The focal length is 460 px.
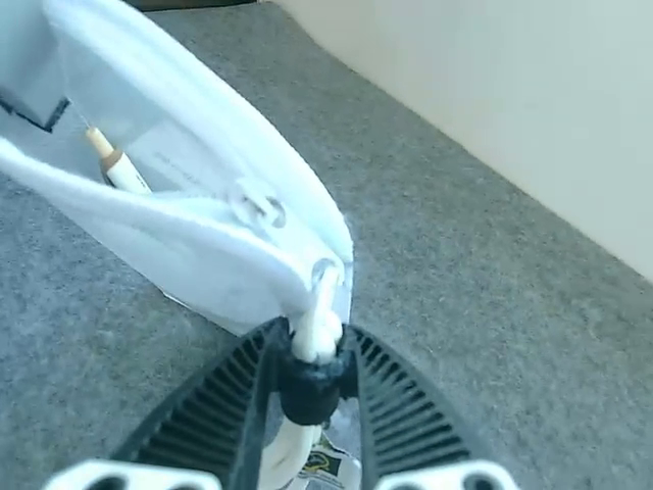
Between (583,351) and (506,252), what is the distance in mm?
92

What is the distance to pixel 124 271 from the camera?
293mm

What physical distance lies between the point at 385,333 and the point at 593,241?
9.06 inches

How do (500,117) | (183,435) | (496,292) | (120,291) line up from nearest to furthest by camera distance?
(183,435), (120,291), (496,292), (500,117)

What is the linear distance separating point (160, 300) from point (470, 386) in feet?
0.649

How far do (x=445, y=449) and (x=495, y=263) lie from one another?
29.9cm

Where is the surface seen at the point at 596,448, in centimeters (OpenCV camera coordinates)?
(15.4, 12.1, 27.4)

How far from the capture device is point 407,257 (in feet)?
1.136

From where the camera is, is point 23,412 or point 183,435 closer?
point 183,435

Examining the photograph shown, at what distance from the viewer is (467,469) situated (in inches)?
2.94

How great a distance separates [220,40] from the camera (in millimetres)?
529

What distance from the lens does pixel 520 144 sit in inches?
17.20

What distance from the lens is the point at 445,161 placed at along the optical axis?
1.464 feet

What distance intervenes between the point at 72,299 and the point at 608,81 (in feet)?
1.371

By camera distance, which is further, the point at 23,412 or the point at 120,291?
the point at 120,291

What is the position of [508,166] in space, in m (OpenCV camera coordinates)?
(0.168, -0.077, 0.452)

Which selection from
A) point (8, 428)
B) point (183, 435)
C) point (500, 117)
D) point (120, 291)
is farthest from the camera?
point (500, 117)

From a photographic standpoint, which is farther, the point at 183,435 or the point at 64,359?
the point at 64,359

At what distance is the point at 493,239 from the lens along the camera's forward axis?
0.380 metres

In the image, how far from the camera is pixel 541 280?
0.359 metres

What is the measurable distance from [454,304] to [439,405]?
241 mm

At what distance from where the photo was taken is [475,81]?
45.3 centimetres

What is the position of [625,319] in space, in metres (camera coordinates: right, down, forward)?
(0.218, 0.056, 0.349)
